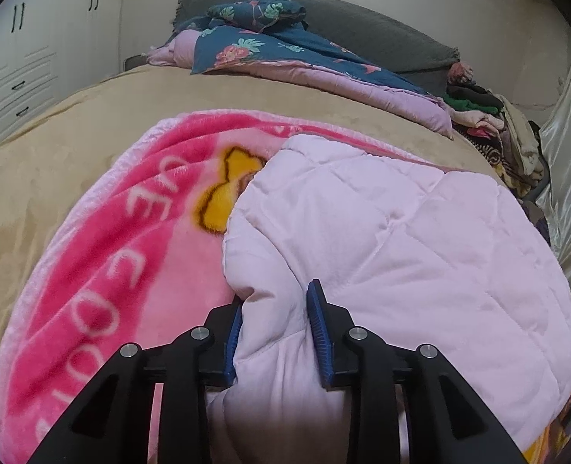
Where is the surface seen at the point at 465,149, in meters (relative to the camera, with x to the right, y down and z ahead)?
(0.875, -0.392, 0.854)

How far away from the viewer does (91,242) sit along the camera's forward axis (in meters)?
0.16

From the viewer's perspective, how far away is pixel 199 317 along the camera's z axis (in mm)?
157

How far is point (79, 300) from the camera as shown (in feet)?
0.40

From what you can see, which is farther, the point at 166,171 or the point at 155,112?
the point at 155,112

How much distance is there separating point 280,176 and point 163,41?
225.9 cm

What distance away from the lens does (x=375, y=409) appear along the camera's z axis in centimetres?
4.6

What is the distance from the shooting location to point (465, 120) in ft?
3.60

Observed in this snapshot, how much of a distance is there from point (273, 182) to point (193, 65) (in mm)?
1028

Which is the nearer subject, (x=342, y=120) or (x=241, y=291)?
(x=241, y=291)

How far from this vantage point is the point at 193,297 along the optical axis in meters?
0.17

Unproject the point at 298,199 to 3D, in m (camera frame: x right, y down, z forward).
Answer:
(0.009, -0.022, 0.159)

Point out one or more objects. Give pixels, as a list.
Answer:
- pink quilted jacket (394, 249)

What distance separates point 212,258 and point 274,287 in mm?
101

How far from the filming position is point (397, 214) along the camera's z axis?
6.78 inches

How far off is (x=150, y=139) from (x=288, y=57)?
0.76 meters

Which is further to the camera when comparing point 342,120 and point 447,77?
point 447,77

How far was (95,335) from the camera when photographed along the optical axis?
12.0cm
